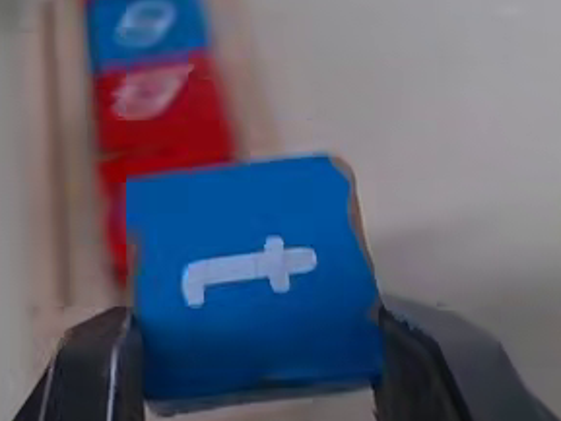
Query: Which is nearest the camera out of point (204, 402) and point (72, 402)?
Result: point (72, 402)
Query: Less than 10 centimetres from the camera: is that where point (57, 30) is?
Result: no
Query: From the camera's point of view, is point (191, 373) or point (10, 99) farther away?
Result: point (10, 99)
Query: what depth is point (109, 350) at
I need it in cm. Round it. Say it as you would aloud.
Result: eight centimetres
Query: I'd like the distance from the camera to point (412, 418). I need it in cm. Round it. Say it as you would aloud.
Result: eight centimetres
